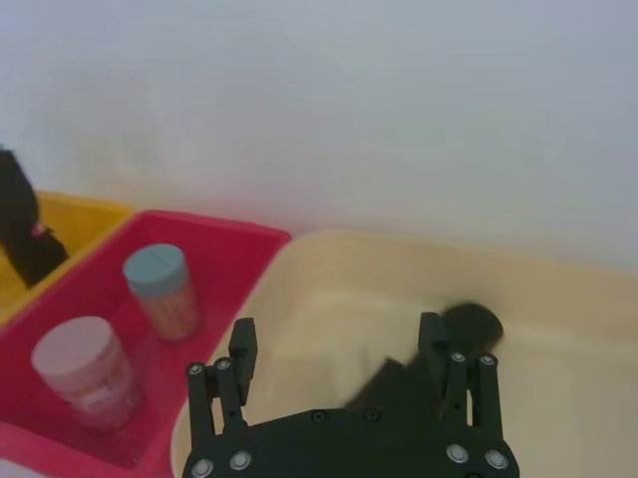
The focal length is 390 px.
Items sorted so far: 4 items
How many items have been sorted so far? 4 items have been sorted so far.
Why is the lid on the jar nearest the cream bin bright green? It isn't green, it's grey-blue
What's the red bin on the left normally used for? Holding or sorting items
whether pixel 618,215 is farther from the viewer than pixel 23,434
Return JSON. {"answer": true}
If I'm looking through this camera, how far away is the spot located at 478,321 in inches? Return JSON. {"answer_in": 12.2}
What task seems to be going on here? It looks like the gripper is picking or sorting objects between bins.
